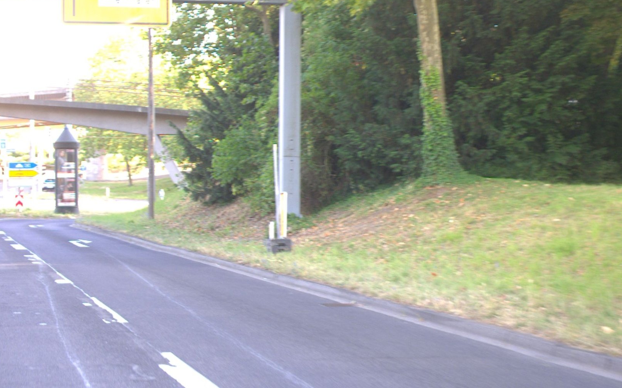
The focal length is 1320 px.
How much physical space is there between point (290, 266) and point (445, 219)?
14.7 feet

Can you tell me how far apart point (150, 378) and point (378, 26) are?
23.0 m

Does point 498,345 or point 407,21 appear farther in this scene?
point 407,21

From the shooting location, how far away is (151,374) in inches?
421

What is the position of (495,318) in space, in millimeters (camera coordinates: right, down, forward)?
(1972, 1325, 14077)

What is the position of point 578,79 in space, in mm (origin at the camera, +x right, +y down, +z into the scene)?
(6168, -2635, 30453)

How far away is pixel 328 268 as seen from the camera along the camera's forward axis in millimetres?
21537

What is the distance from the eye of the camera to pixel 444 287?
1734 cm

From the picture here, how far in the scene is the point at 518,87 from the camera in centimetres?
3048

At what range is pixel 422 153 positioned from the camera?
31076 mm

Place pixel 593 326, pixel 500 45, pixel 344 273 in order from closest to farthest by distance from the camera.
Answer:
1. pixel 593 326
2. pixel 344 273
3. pixel 500 45

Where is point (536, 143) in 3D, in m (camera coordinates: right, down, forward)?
(5.21, -1.15, 30.57)

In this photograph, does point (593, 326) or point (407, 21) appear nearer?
point (593, 326)

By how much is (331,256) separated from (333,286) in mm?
4571

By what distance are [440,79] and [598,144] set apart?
18.5ft

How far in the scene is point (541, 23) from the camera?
3141 centimetres

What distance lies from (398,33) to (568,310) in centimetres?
1944

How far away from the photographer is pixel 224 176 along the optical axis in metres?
44.7

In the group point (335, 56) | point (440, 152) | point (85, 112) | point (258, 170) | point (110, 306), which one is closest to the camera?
point (110, 306)

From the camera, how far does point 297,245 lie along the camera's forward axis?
25.5 meters

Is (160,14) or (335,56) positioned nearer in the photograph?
(160,14)

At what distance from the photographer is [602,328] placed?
12393mm

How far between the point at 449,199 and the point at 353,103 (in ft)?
21.1
